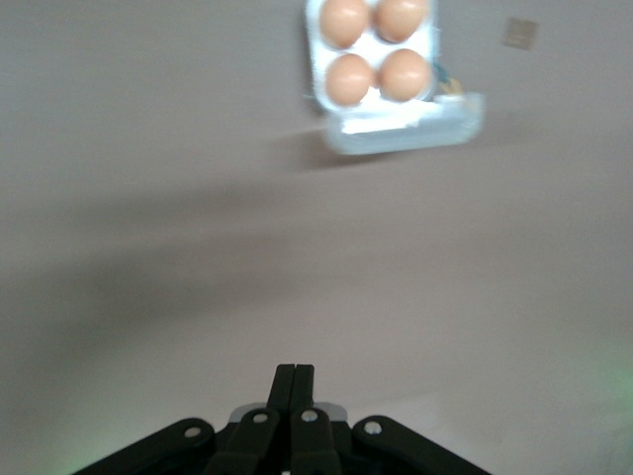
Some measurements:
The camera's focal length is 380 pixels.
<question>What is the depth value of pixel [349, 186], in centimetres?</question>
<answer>It's 37.9 centimetres away.</answer>
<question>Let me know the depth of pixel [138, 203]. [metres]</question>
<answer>Close to 0.362 metres.</answer>
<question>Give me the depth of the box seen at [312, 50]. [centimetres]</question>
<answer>It's roughly 33.4 centimetres from the lens.</answer>
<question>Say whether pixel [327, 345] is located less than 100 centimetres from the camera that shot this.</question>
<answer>yes</answer>
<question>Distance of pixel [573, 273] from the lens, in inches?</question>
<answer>It's 17.3 inches away.</answer>
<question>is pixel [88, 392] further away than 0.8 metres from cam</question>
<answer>no</answer>
